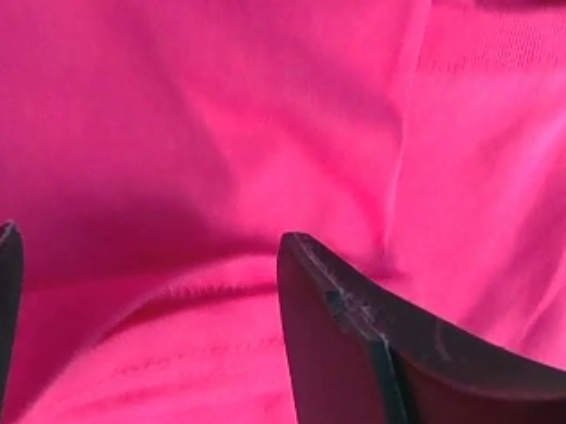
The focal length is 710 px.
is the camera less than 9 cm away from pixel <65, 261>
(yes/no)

No

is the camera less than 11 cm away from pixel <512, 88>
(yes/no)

No

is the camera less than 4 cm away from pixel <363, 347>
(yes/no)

No

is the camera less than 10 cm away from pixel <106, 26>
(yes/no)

No

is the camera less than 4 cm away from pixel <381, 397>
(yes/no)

No

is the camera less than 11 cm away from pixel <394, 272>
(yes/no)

No

